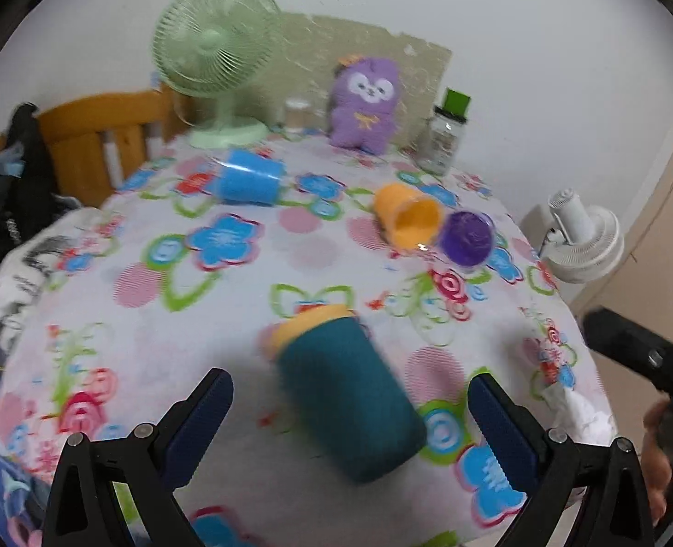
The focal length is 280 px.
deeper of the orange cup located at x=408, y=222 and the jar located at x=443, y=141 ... The jar.
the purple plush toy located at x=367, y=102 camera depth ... 18.9 in.
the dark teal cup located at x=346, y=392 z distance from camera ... 5.8 in.
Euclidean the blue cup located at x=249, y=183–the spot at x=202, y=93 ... 9.5 in.
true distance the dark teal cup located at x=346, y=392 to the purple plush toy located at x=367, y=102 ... 20.7 in.
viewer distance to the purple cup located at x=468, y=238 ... 13.4 in.
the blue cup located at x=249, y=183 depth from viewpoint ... 12.2 in.
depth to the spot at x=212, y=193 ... 14.0 in.
